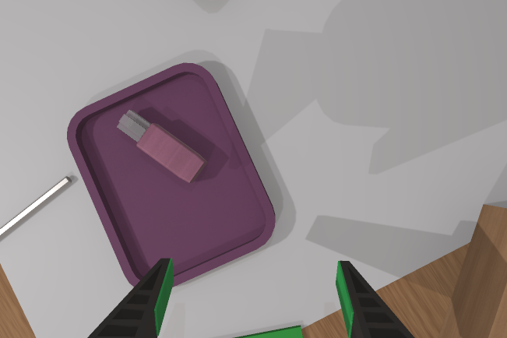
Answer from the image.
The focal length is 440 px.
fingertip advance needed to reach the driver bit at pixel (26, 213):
0.060 m.
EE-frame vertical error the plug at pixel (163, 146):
Up by 0.032 m.
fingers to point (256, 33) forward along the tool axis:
0.100 m.
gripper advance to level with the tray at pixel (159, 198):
0.061 m.
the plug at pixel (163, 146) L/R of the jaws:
Left.
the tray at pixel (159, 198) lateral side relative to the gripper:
Left.
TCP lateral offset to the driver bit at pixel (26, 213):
Left by 0.128 m.
